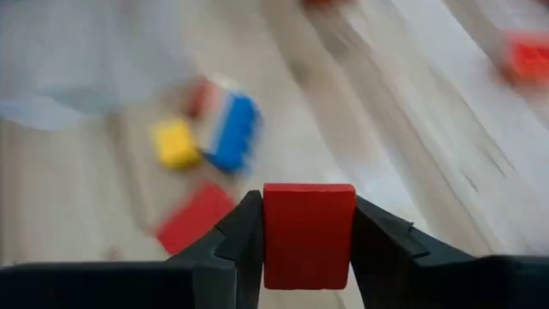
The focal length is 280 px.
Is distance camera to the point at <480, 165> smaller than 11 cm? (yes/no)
no
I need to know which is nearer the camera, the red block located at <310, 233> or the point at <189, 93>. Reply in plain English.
Comparing the red block located at <310, 233> and the point at <189, 93>, the smaller distance from the camera belongs to the red block located at <310, 233>.
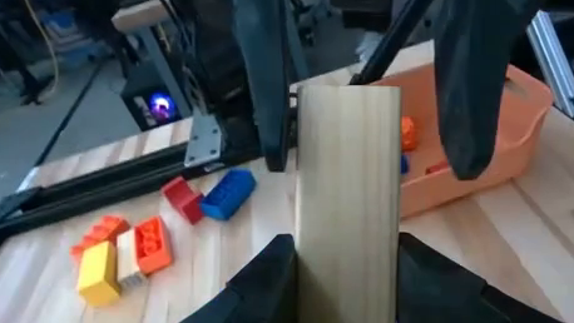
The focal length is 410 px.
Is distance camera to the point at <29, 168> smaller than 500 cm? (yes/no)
yes
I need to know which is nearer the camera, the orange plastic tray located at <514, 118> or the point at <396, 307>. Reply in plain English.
Comparing the orange plastic tray located at <514, 118> and the point at <396, 307>, the smaller distance from the camera belongs to the point at <396, 307>.
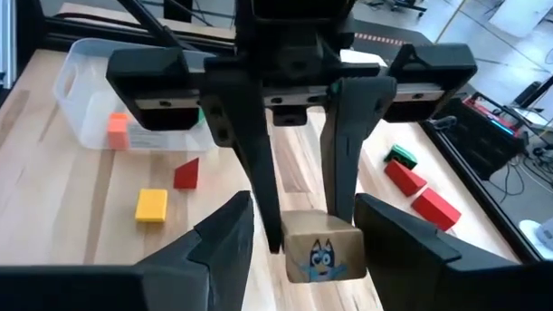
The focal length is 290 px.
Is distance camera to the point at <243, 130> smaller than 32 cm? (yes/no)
yes
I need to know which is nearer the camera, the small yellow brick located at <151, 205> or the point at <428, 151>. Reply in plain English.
Comparing the small yellow brick located at <151, 205> and the point at <428, 151>, the smaller distance from the camera belongs to the small yellow brick located at <151, 205>.
